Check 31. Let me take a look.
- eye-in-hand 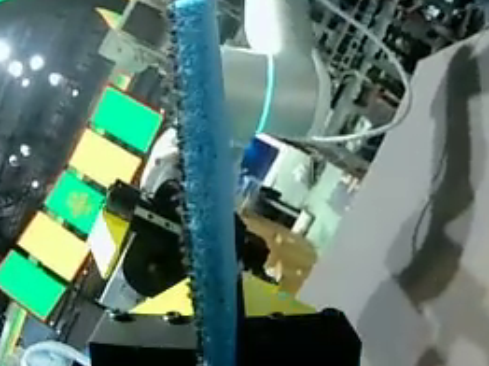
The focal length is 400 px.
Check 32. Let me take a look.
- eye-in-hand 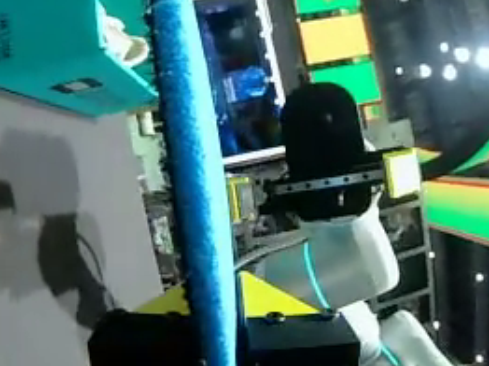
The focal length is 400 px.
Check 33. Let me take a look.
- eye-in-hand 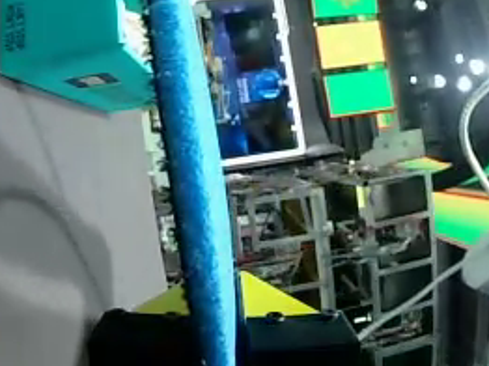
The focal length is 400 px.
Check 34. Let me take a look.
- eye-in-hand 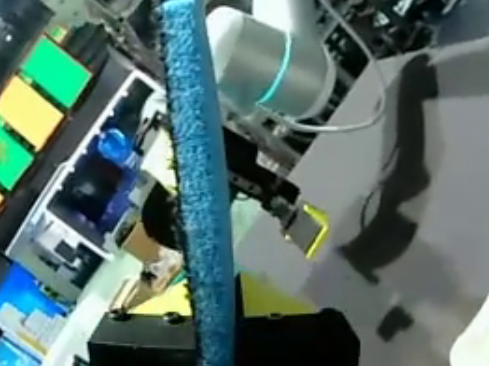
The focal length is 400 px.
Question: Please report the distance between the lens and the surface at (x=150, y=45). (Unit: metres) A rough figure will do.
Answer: 2.5 meters

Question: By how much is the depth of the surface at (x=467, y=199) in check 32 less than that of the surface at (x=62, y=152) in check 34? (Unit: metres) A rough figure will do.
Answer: 1.4 meters

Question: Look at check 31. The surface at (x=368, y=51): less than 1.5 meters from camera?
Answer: No

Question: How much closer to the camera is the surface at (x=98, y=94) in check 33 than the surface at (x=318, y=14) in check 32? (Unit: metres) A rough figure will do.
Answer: 6.1 meters

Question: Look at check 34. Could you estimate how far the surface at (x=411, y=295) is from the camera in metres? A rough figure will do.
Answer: 0.4 meters

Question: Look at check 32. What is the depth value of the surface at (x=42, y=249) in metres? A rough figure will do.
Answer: 0.4 meters

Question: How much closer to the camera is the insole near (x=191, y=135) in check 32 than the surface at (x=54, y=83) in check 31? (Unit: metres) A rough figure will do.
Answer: 6.1 meters

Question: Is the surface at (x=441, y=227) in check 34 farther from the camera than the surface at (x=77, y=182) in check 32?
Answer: No

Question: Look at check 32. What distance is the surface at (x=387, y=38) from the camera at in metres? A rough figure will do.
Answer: 6.6 meters

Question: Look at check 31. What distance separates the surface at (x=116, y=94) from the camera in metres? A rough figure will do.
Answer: 7.0 meters

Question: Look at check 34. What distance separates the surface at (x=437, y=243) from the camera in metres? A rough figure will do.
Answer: 0.4 meters

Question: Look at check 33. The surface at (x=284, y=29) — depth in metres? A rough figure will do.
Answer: 6.2 meters

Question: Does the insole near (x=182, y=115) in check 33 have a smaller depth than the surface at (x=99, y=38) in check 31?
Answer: Yes

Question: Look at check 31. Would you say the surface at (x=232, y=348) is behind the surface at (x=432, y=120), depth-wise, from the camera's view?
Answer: No

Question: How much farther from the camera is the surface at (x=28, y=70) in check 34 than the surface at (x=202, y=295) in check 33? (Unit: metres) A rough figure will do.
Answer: 6.1 meters

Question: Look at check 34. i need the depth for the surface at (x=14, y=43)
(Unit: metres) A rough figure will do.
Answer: 5.9 meters

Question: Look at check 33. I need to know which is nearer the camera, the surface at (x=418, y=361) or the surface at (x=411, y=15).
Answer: The surface at (x=418, y=361)

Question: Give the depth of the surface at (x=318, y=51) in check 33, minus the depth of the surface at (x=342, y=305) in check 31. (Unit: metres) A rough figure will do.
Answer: 5.8 meters

